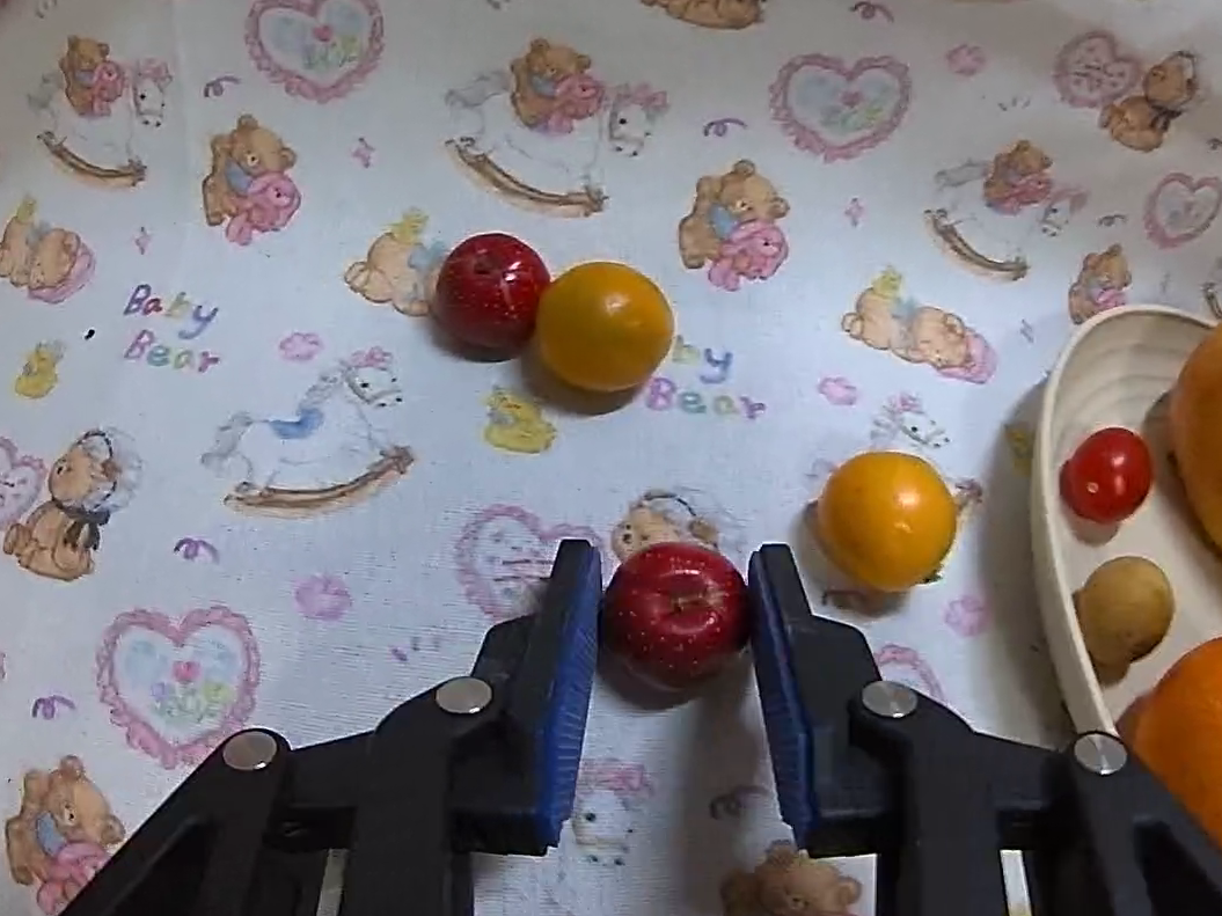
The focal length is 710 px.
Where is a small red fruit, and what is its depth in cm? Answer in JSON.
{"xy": [677, 617], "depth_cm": 11.1}
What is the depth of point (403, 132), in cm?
16.3
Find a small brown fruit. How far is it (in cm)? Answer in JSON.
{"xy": [1122, 609], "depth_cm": 12.3}
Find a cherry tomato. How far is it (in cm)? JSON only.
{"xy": [1107, 473], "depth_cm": 14.7}
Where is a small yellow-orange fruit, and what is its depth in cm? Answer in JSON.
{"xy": [887, 519], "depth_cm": 12.8}
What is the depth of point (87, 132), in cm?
14.2
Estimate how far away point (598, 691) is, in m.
0.119
